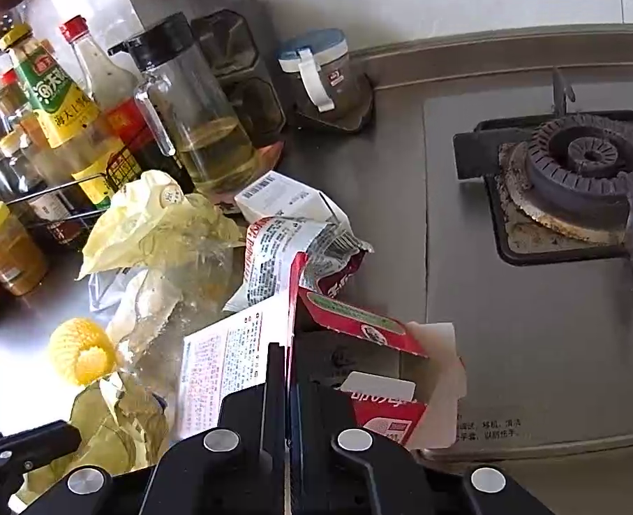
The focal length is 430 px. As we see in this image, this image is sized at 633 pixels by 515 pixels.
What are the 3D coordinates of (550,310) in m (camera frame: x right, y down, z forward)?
(0.145, 0.033, 0.236)

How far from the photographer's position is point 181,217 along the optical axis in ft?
0.970

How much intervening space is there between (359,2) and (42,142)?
1.419 ft

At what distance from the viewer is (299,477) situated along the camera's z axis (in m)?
0.074

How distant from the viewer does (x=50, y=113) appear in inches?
13.70

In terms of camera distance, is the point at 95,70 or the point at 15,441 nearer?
the point at 15,441

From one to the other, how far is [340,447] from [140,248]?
0.823ft

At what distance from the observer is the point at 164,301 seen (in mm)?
284

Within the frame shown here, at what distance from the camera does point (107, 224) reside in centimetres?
31.7

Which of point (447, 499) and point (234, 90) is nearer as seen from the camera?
point (447, 499)

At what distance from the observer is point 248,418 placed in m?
0.090

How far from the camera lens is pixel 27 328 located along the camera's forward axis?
0.407m

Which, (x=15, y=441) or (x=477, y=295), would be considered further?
(x=477, y=295)

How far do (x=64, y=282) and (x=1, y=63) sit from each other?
0.345 m

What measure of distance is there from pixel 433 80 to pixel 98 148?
0.425m

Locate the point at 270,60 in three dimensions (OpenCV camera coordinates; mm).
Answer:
(-54, -247, 497)

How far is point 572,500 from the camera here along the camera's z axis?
6.40 inches
